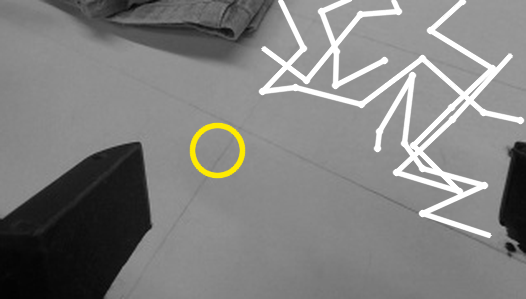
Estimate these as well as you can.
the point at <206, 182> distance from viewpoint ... 20.0 cm.
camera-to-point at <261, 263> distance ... 17.6 cm.
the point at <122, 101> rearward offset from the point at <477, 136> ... 5.2 cm.
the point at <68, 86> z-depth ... 24.8 cm.
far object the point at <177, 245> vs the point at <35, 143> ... The point at <35, 143>.
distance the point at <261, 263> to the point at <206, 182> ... 5.3 cm.
